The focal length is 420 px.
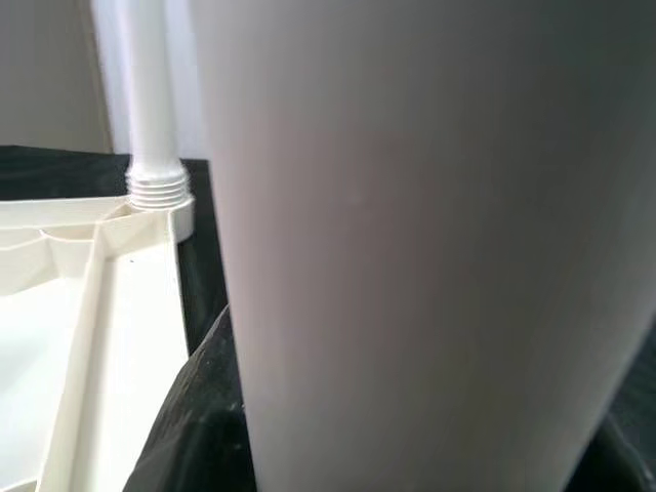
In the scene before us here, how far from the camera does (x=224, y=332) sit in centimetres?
7.4

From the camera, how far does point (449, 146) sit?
0.152 feet

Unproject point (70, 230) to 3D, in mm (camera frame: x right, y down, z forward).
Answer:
(-229, -9, 366)

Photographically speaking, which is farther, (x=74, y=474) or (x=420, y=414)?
(x=74, y=474)

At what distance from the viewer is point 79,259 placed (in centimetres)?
35.2

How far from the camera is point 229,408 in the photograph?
2.49 inches

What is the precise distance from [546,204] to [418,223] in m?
0.01

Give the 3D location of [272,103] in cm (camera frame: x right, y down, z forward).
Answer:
(-0.7, -1.7, 5.0)

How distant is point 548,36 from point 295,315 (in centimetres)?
4.5

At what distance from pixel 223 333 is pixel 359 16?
55mm

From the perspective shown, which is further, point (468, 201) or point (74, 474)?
point (74, 474)

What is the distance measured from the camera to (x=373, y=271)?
53mm

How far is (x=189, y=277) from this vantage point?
14.45 inches

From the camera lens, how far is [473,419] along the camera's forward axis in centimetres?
6.1

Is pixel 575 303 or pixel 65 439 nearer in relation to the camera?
pixel 575 303

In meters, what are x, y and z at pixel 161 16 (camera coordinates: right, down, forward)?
(-0.152, -0.203, 0.375)

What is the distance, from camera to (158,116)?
0.40 metres

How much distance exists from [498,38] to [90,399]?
0.27m

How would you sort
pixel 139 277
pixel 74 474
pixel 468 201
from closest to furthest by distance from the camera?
pixel 468 201 < pixel 74 474 < pixel 139 277

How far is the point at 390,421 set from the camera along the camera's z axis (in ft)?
0.20

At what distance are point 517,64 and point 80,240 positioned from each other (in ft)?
1.34

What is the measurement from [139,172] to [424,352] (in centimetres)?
41.5

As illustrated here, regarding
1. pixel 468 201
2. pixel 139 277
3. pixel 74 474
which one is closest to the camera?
pixel 468 201
